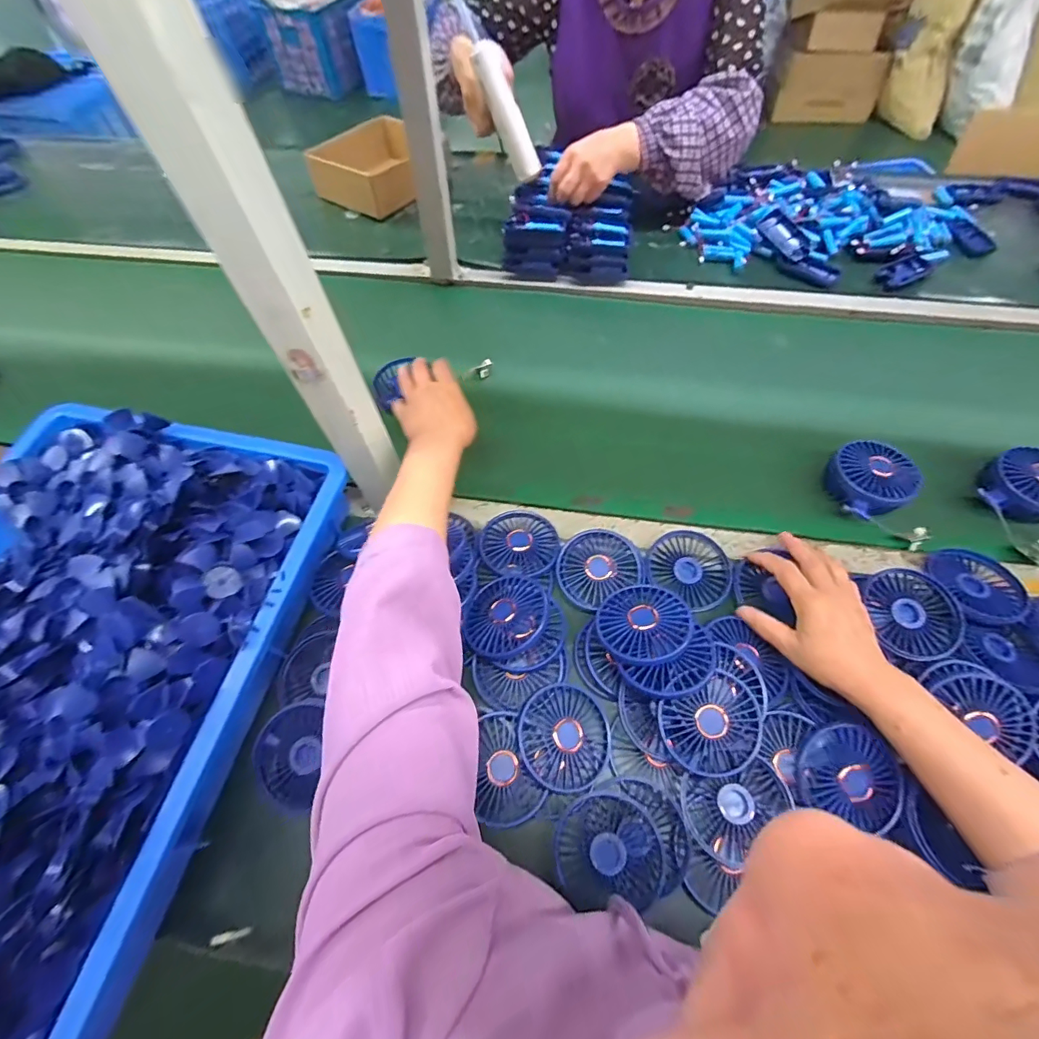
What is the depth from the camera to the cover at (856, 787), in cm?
40.0
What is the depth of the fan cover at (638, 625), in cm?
45.2
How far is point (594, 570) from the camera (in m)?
0.503
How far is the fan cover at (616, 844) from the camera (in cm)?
39.9
